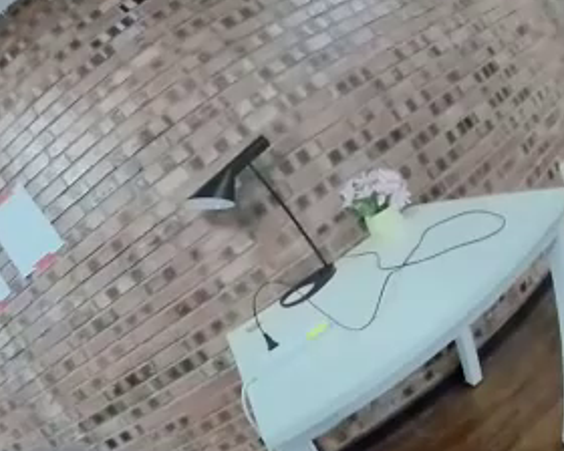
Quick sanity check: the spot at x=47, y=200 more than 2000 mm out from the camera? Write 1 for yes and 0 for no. 0
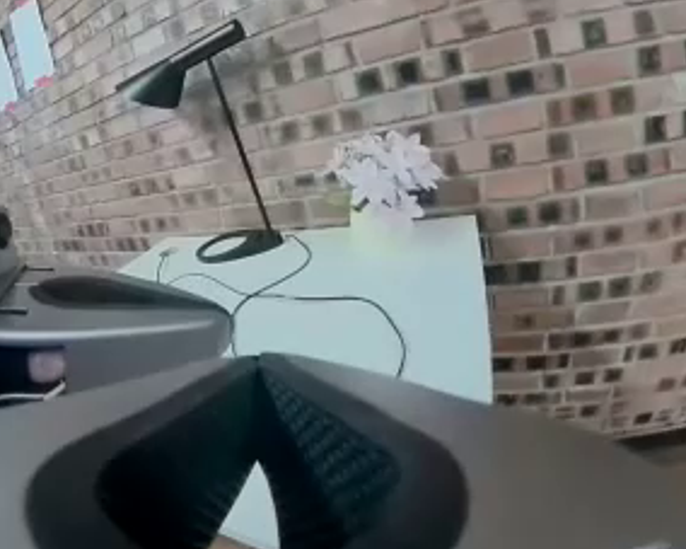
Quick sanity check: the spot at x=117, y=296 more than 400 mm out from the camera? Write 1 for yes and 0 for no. 0
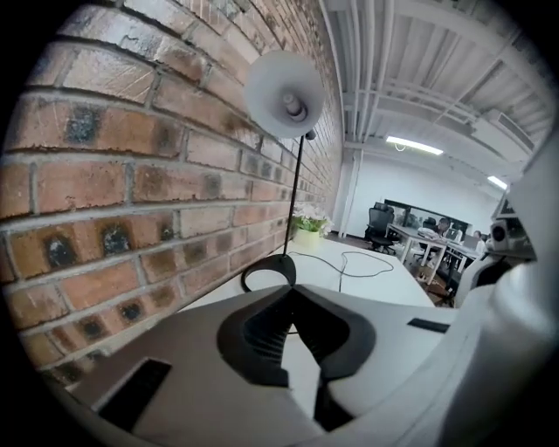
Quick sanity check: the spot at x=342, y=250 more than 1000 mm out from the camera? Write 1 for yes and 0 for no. 0
